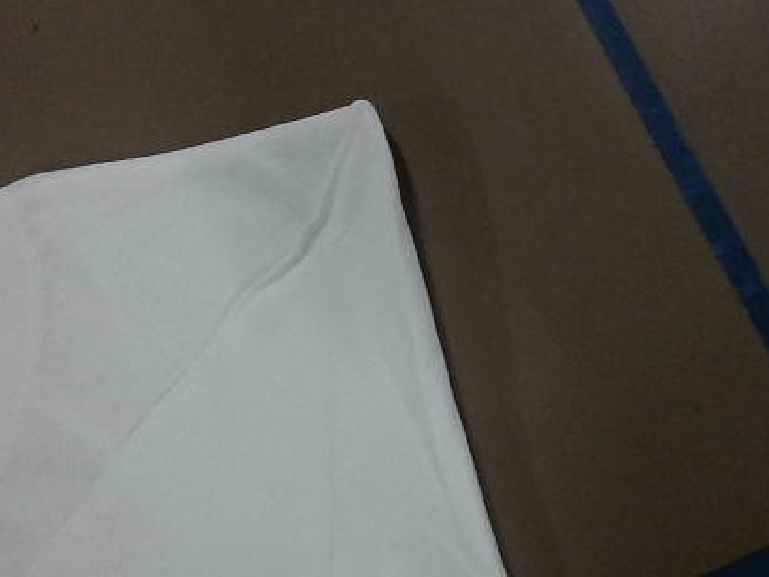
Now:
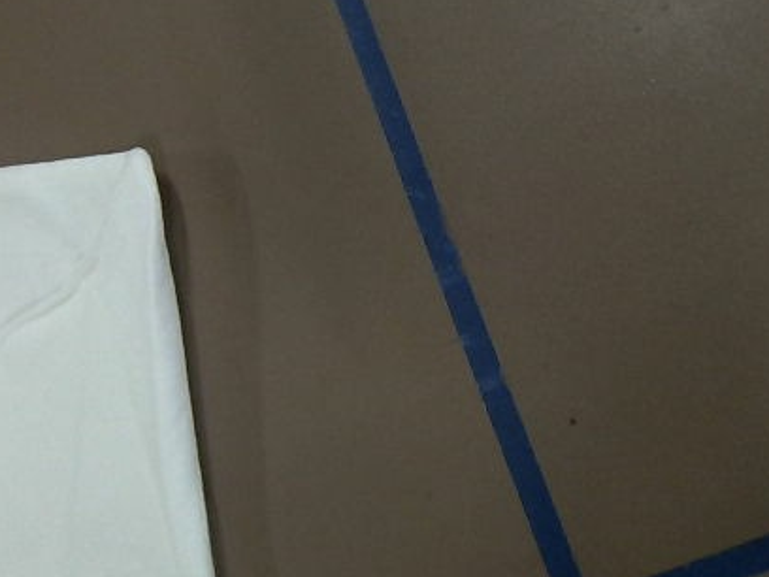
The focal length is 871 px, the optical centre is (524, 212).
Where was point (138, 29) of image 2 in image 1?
out of view
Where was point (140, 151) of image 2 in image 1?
[363, 103]
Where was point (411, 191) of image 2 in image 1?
[641, 109]
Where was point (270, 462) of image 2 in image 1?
[527, 394]
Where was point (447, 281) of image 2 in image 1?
[691, 194]
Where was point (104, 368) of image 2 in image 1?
[348, 320]
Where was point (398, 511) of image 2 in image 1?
[668, 428]
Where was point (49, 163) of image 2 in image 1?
[267, 129]
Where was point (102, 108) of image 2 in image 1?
[313, 70]
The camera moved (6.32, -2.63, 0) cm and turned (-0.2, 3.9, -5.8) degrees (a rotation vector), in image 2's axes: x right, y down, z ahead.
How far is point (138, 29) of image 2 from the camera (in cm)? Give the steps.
In image 1: out of view, so can't triangulate
Estimated depth ≈ 33.9 cm
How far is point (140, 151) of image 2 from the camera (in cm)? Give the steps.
In image 1: (363, 103)
Lens distortion: small
Without the rotation = (363, 103) rotated by (0.2, -3.9, 5.8) degrees = (313, 79)
Parallax in x = 313 - 140 = 173 px
Pixels from centre = 313 - 524 = -211 px
Depth = (focal length * move right - pixels from centre * move ahead) / parallax = (871 * 6.32 - (-211) * 0) / 173 = (5504.72 - 0) / 173 = 5504.72 / 173 = 31.8 cm
